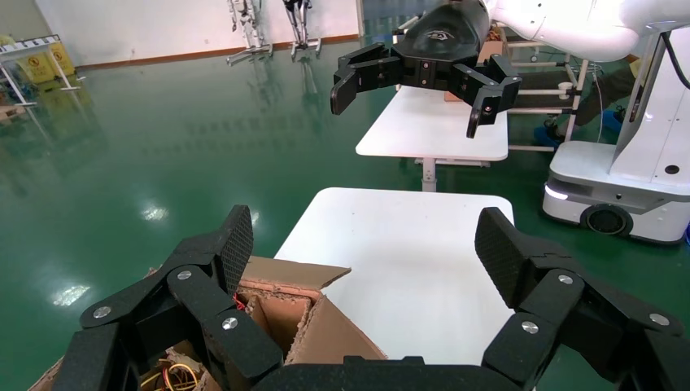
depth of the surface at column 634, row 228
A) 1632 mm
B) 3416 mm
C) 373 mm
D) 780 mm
A)
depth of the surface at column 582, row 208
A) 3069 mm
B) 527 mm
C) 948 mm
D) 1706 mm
D)
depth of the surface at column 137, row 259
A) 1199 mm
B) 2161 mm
B)
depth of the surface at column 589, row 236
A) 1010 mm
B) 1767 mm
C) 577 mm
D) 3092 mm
B)
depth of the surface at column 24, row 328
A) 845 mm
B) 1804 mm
B)
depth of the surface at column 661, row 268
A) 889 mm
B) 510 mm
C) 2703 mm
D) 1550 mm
D)
